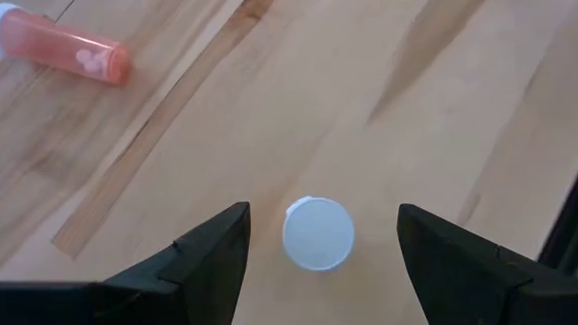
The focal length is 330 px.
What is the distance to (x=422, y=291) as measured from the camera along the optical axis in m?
0.090

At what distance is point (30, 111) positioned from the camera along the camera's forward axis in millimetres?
192

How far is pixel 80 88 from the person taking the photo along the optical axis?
19.6 centimetres

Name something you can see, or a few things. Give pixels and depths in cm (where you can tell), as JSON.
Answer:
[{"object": "upright white-capped bottle", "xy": [319, 235]}, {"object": "pink bottle", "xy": [60, 47], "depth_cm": 18.4}]

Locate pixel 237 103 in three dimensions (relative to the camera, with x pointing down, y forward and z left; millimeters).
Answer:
(-36, 200, 31)

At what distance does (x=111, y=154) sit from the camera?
0.191 meters

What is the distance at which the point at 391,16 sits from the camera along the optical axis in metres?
0.215

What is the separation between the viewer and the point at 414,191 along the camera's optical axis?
19.7cm

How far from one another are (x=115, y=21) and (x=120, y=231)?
12.6 centimetres

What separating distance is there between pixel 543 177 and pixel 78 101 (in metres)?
0.290

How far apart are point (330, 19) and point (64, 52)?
15.7 centimetres

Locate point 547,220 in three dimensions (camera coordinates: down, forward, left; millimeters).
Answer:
(37, 199, -162)

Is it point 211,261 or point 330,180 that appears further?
point 330,180

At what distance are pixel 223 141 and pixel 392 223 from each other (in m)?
0.111

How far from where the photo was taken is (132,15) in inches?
8.07

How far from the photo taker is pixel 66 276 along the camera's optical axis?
17.9cm

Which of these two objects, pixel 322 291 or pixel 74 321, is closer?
pixel 74 321

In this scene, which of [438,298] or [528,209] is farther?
[528,209]
